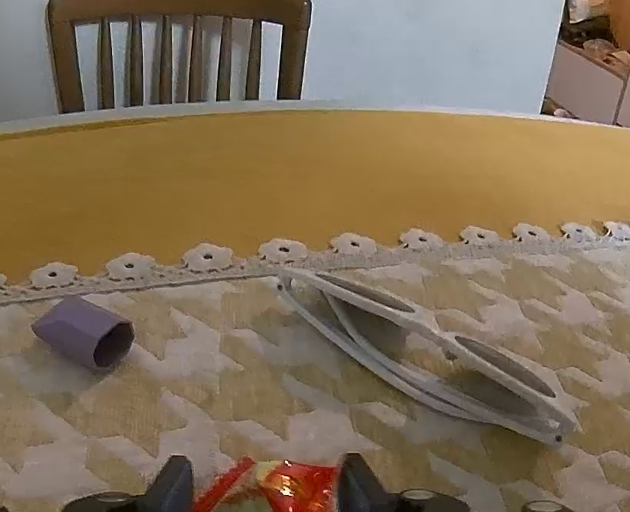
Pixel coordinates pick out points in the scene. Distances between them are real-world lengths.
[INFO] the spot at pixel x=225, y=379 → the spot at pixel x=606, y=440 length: 14 cm.
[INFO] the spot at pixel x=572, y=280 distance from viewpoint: 27 cm.
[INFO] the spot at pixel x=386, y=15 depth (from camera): 107 cm.
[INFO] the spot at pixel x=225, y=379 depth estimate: 20 cm.
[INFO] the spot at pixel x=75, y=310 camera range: 20 cm.
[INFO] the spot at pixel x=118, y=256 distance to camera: 25 cm.
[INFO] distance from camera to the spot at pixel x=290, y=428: 18 cm.
